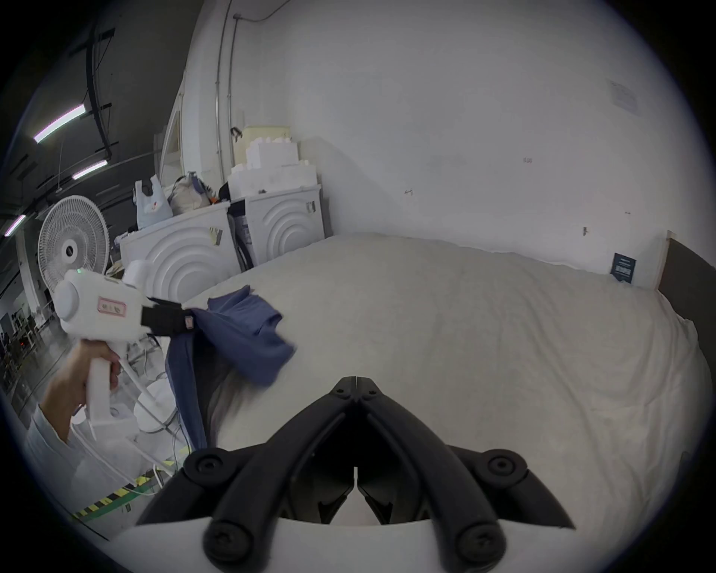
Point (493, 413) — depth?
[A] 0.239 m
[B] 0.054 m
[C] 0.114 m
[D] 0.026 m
[A] 0.239 m

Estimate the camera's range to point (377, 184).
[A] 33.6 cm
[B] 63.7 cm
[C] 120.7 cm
[C] 120.7 cm

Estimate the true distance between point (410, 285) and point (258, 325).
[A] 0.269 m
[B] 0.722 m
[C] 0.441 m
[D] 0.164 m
[C] 0.441 m

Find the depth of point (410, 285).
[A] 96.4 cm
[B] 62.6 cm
[B] 62.6 cm

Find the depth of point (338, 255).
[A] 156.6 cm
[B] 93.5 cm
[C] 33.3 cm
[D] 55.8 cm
[B] 93.5 cm

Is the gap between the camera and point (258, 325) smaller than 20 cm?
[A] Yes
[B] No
[B] No

